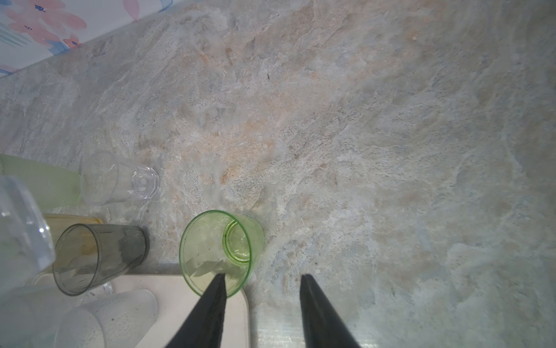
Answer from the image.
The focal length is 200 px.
Input: How far ahead of the fingertips is the bright green smooth tumbler at (223, 238), measured along the gripper's pointing direction? Reply in plain English.
Output: Looks like 13.3 cm.
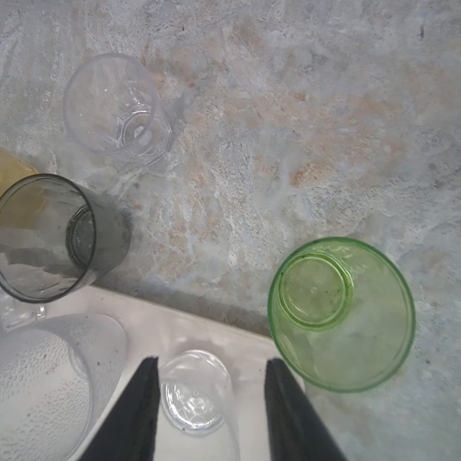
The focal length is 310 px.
Input: How far ahead of the fingertips is the bright green smooth tumbler at (339, 305), measured along the gripper's pointing direction? Reply in plain English.
Output: Looks like 11.2 cm.
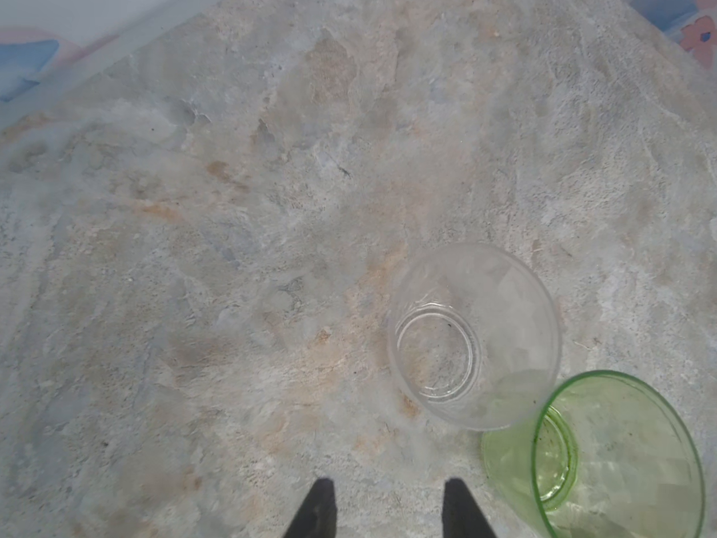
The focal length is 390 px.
Input: How far ahead of the fingertips is the bright green smooth tumbler, measured along the gripper's pointing direction? Reply in plain English.
Output: Looks like 9.4 cm.
